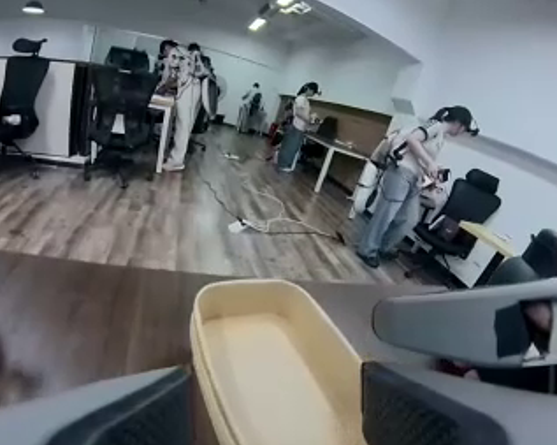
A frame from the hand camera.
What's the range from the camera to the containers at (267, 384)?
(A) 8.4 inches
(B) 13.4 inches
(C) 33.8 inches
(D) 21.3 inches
A
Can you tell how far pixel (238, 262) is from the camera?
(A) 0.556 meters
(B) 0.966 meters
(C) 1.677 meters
C
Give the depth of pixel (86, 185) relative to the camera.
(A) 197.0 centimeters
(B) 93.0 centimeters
A
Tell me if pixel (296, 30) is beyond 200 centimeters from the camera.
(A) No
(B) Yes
B
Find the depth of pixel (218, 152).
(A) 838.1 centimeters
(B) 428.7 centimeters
B
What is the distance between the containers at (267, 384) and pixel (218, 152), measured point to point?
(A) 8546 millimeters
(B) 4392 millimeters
B
